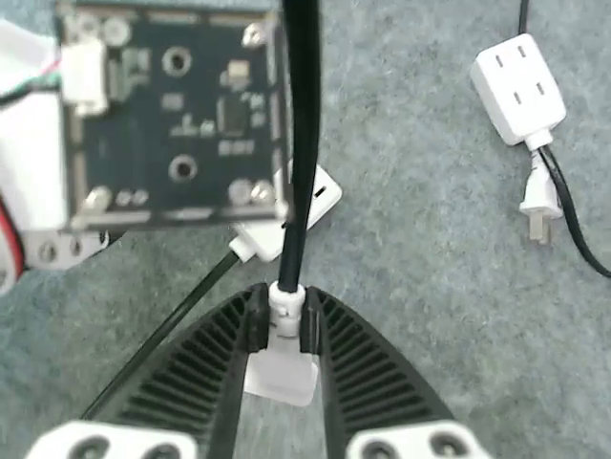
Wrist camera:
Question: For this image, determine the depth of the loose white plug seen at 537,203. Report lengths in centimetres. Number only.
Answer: 22.3

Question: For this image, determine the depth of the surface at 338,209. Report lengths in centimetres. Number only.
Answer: 22.3

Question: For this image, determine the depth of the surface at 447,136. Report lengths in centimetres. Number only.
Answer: 23.5

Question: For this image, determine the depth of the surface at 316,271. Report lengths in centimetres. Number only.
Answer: 21.9

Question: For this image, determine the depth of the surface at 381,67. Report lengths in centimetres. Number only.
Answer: 23.6

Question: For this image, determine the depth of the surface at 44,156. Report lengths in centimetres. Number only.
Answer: 9.4

